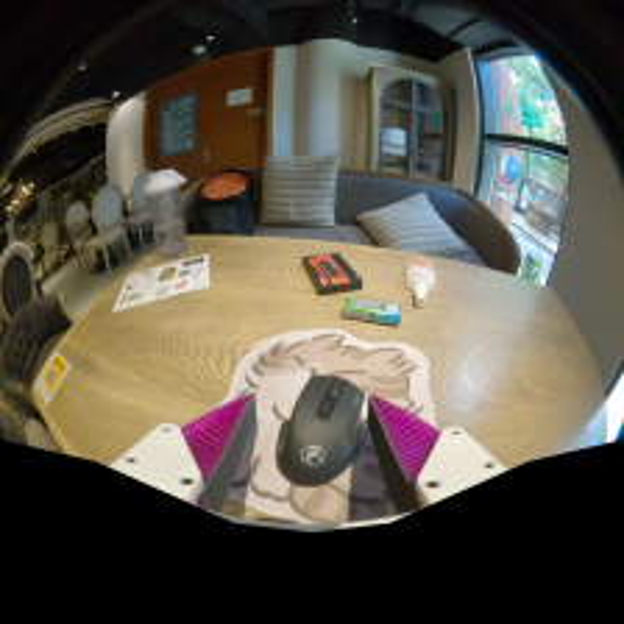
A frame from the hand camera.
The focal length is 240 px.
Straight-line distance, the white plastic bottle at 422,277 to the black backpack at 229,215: 106.3 cm.
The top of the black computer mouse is 3.9 cm above the table.
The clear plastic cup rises 20.3 cm from the table.
